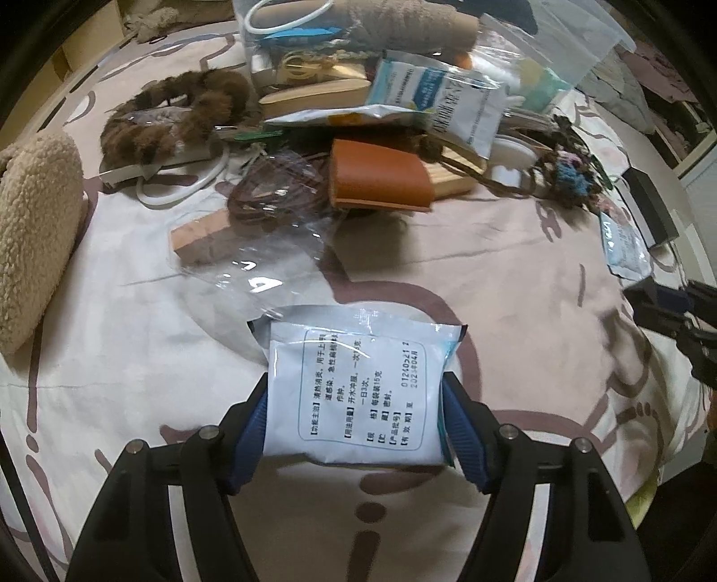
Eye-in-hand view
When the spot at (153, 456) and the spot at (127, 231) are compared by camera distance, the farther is the spot at (127, 231).
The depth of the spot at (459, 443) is 0.08 m.
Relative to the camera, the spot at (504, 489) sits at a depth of 0.05 m.
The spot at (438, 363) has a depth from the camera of 0.11 m.
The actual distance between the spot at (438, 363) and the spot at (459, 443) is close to 0.04 m.
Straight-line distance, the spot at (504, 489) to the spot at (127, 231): 0.28 m.
